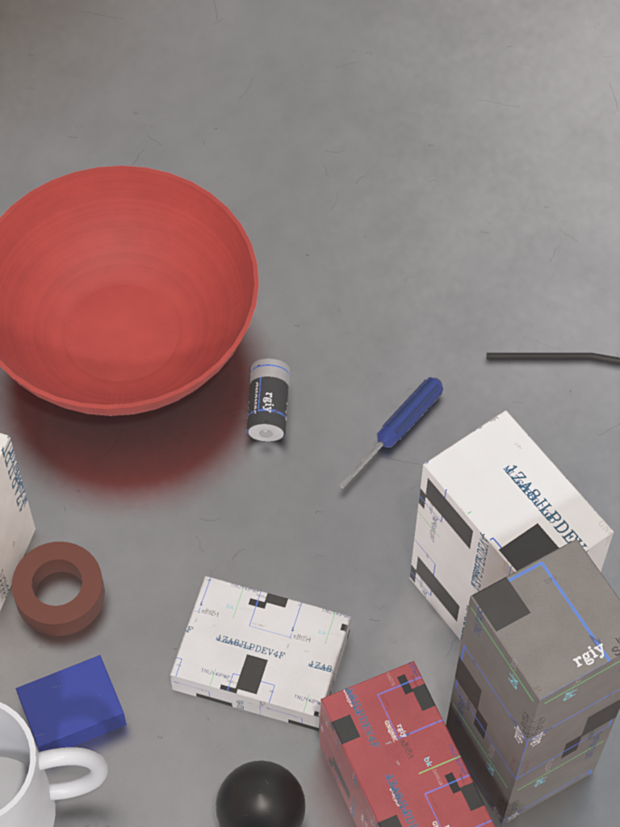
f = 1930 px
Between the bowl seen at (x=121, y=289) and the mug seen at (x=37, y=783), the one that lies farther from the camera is the bowl.
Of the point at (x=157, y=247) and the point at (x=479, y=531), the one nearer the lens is the point at (x=479, y=531).
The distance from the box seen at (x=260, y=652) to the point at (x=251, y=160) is 0.4 metres.
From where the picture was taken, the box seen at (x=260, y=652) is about 1.2 metres away.
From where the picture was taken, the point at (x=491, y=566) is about 1.1 metres away.
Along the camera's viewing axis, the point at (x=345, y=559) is 1.3 metres out.
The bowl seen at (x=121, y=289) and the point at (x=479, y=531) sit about 0.4 metres from each other.
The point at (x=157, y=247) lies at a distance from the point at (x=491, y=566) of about 0.4 metres.
